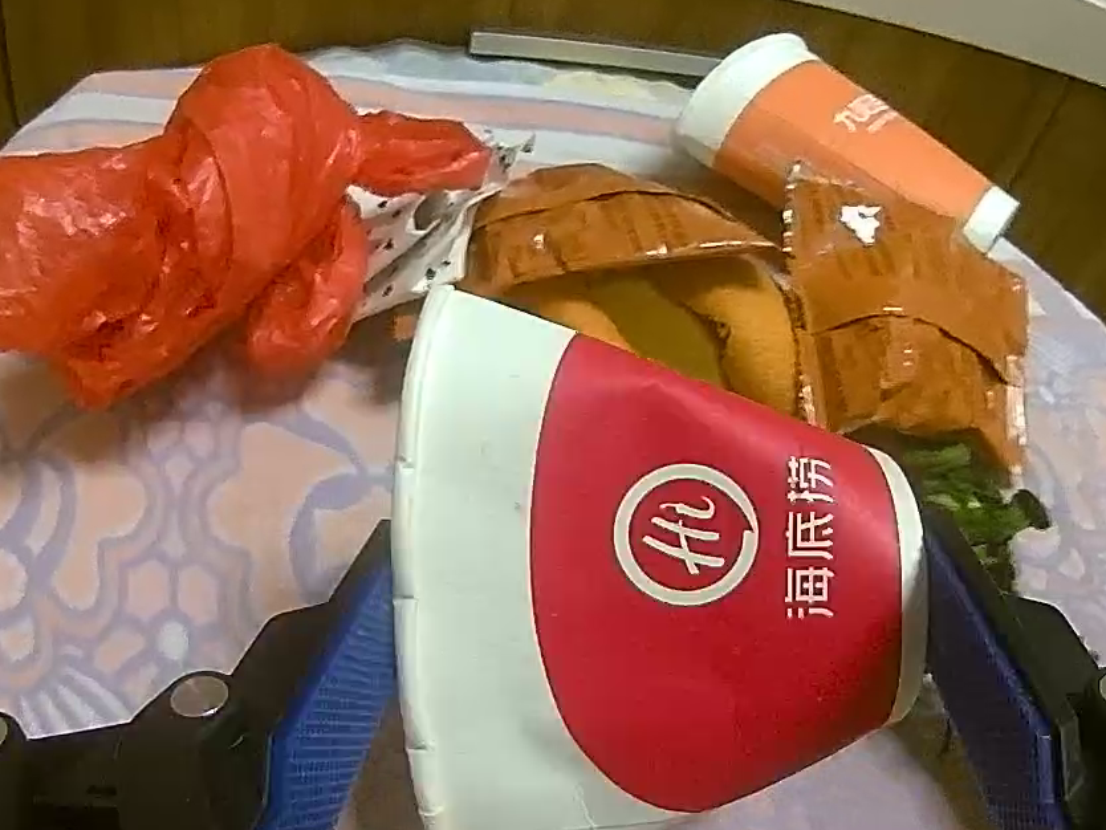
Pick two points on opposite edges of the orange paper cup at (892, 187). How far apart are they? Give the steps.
Real size ~ 11.9 cm
Endpoints: (707, 73), (996, 251)
Size in pixels = sqrt((996 - 707)**2 + (251 - 73)**2) = 339 px
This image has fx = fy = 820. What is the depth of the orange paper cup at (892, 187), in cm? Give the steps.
Distance from the camera = focal length * real size / size in pixels = 820 * 11.9 / 339 = 28.8 cm
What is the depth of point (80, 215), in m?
0.130
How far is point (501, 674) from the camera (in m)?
0.101
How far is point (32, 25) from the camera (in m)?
0.257
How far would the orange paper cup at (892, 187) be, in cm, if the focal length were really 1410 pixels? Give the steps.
Distance from the camera = focal length * real size / size in pixels = 1410 * 11.9 / 339 = 49.5 cm
